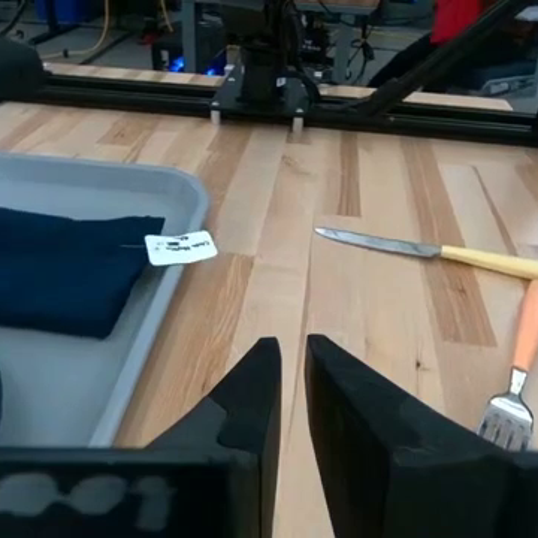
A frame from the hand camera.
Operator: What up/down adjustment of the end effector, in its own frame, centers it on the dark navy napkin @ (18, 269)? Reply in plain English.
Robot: Move the gripper 0.062 meters down.
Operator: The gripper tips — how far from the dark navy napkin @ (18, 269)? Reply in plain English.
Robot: Looks like 0.305 meters.
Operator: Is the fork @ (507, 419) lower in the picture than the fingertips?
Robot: Yes.
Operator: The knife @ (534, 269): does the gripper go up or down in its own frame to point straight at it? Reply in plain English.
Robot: Go down.
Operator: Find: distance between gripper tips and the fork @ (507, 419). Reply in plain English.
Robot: Roughly 0.220 meters.
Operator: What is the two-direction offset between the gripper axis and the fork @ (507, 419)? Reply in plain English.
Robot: It's 0.133 meters right and 0.115 meters down in the gripper's frame.
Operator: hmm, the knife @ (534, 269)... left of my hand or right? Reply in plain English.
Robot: right
